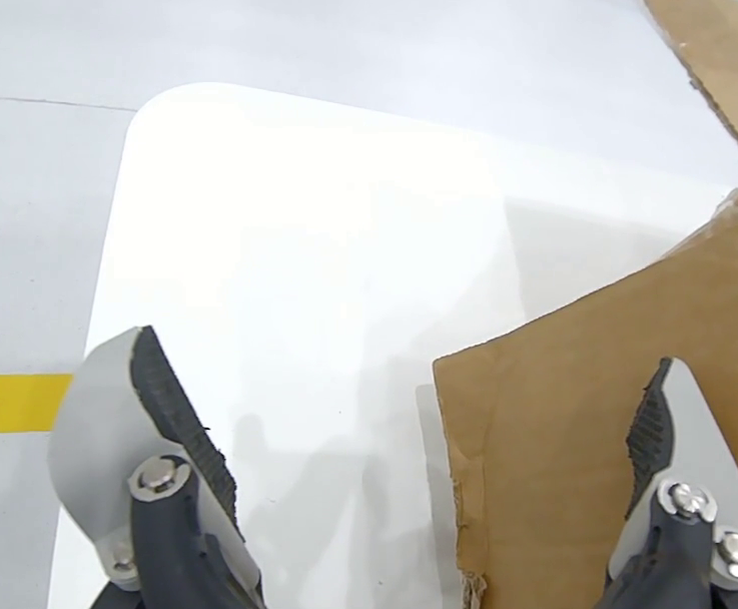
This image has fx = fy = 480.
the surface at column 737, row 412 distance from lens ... 0.10 meters
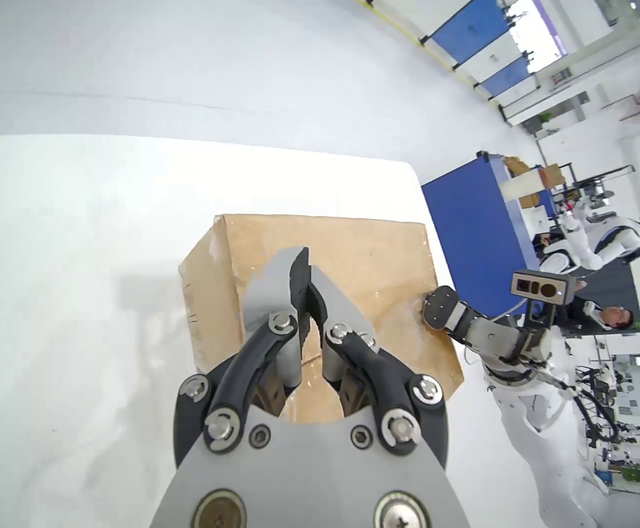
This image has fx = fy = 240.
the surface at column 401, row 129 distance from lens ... 2.39 meters
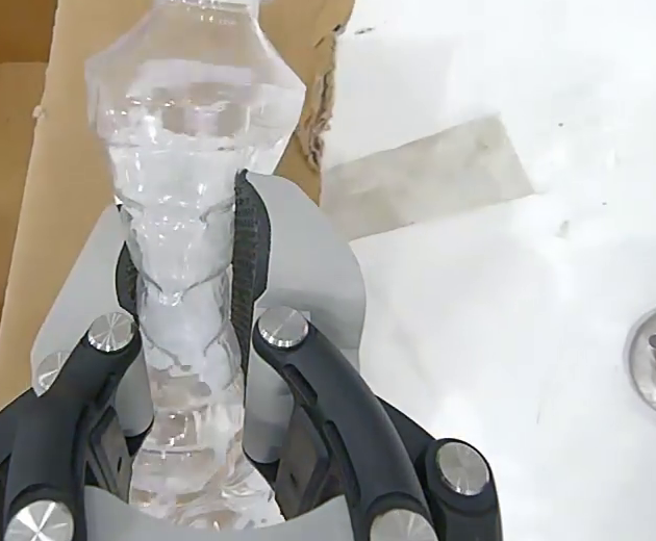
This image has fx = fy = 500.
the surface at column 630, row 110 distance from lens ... 0.27 meters
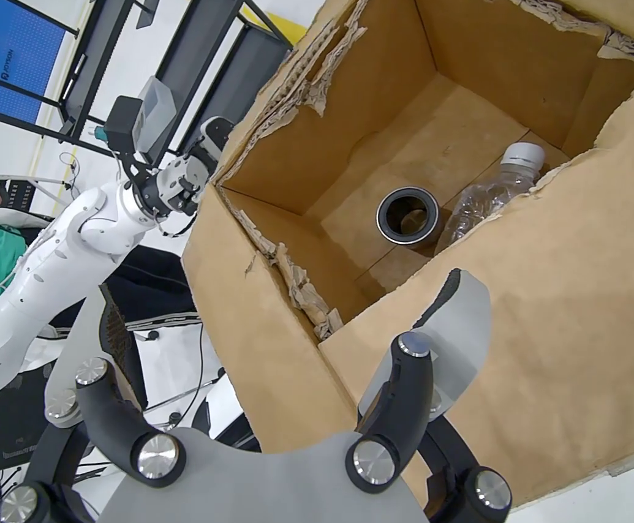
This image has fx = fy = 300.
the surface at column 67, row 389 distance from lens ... 0.07 meters
